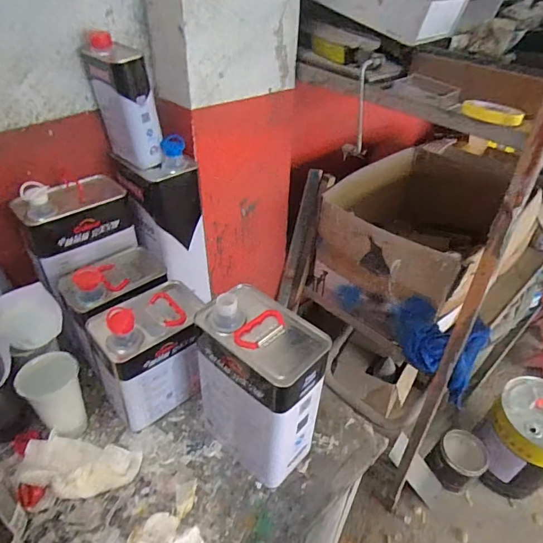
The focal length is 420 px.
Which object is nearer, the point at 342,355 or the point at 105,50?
the point at 105,50

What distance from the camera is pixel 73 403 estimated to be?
2.140ft

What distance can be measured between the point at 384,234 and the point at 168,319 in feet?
1.638

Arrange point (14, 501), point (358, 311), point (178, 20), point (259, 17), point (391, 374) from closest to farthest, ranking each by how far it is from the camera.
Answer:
1. point (14, 501)
2. point (178, 20)
3. point (259, 17)
4. point (358, 311)
5. point (391, 374)

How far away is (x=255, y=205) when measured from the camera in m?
0.989

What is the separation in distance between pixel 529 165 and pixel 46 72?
2.474ft

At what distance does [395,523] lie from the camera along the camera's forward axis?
4.431ft

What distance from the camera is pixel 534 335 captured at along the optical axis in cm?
188.1

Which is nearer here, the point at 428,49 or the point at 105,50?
the point at 105,50

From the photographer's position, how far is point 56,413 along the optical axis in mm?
629

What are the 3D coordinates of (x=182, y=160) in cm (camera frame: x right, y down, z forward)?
(-15.9, -19.9, 76.0)

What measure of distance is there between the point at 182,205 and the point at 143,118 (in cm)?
16.2

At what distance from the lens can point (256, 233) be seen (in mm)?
1027

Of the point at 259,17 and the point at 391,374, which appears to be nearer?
the point at 259,17

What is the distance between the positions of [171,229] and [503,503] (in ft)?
4.570

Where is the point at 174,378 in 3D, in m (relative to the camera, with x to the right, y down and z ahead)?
(-0.156, 0.173, 0.687)

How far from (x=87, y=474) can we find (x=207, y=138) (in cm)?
59.8

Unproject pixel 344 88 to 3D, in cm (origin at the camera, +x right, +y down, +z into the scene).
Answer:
(14.1, -35.4, 82.4)

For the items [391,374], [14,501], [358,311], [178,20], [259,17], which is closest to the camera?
[14,501]

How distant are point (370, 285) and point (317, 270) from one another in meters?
0.179

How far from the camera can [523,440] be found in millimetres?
1241

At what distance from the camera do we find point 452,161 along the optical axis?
125.8 cm

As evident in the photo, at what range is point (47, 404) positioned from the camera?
61.4cm
